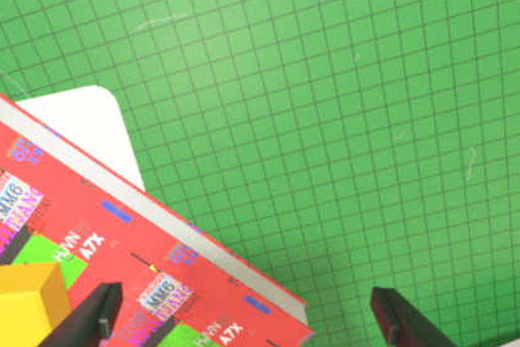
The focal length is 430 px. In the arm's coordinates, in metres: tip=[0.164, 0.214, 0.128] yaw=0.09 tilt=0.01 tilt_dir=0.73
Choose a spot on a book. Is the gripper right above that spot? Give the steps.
Book: pixel (70, 209)
Spot straight below the gripper: (240, 177)
Offset right in the image ≈ -0.067 m
Offset up in the image ≈ -0.006 m
Image right, in the arm's axes = (cos(yaw), sin(yaw)) = (cos(0.09), sin(0.09)) = (0.996, 0.090)
Image up, in the arm's axes = (-sin(yaw), cos(yaw)) = (-0.090, 0.996)
Move = offset right * image right + offset up * image up = -0.067 * (0.996, 0.090) + (-0.006) * (-0.090, 0.996) = (-0.066, -0.012) m
Goal = tip + move = (0.164, 0.214) + (-0.066, -0.012) = (0.098, 0.202) m
Distance to move = sqrt((-0.066)^2 + (-0.012)^2) = 0.067 m
Lined up (within 0.02 m)? 0.067 >= 0.02, so no
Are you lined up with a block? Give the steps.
Block: pixel (15, 311)
Spot straight below the gripper: (240, 177)
Offset right in the image ≈ -0.084 m
Offset up in the image ≈ -0.038 m
Image right, in the arm's axes = (cos(yaw), sin(yaw)) = (cos(0.09), sin(0.09)) = (0.996, 0.090)
Image up, in the arm's axes = (-sin(yaw), cos(yaw)) = (-0.090, 0.996)
Move = offset right * image right + offset up * image up = -0.084 * (0.996, 0.090) + (-0.038) * (-0.090, 0.996) = (-0.080, -0.045) m
Goal = tip + move = (0.164, 0.214) + (-0.080, -0.045) = (0.084, 0.169) m
Distance to move = sqrt((-0.080)^2 + (-0.045)^2) = 0.092 m
Lined up (within 0.02 m)? 0.092 >= 0.02, so no
